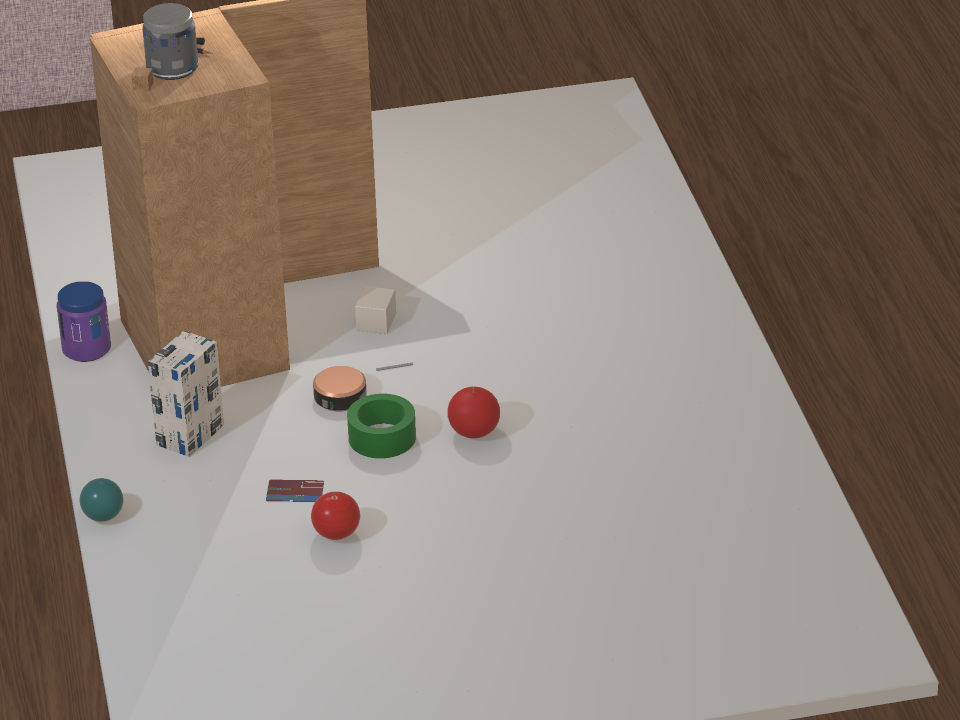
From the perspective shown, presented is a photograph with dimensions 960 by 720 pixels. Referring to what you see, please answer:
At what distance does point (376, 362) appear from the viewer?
5.124 meters

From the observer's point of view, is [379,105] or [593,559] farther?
[379,105]

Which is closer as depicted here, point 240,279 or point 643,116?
point 240,279

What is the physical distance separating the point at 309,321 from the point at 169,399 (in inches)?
16.48

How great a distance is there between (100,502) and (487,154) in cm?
121.6

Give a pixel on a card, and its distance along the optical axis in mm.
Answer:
(294, 490), 4849 mm

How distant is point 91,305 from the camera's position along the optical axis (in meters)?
5.084

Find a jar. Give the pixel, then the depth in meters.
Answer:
(83, 321), 5.091 meters

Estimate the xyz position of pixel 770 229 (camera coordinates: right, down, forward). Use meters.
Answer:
(0.612, -0.275, 6.606)

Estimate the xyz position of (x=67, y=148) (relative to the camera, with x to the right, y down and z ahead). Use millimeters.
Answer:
(-913, -468, 6939)

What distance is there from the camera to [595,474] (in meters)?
4.866

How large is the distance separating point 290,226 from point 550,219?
19.21 inches

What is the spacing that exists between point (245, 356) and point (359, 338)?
216 mm

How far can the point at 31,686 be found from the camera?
547.4 centimetres

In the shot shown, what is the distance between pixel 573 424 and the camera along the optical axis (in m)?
4.973

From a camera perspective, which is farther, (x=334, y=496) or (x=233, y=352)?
(x=233, y=352)

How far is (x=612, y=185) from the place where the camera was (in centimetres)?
554.8

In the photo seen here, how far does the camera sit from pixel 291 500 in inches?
190.12

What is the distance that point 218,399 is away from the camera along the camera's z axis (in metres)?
4.953
